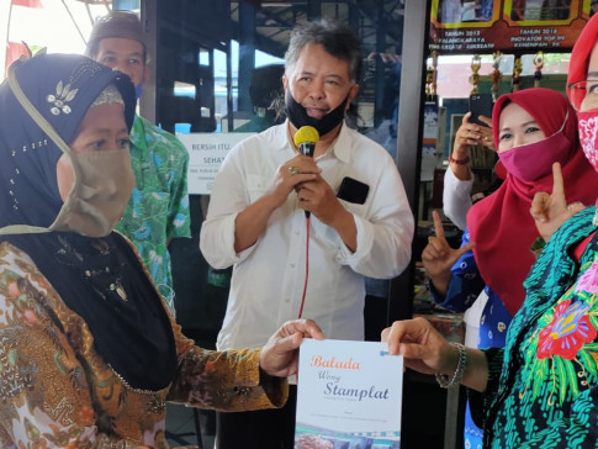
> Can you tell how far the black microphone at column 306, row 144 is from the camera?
Its depth is about 5.3ft.
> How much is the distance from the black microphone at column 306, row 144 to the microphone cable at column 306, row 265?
Estimated: 0.9ft.
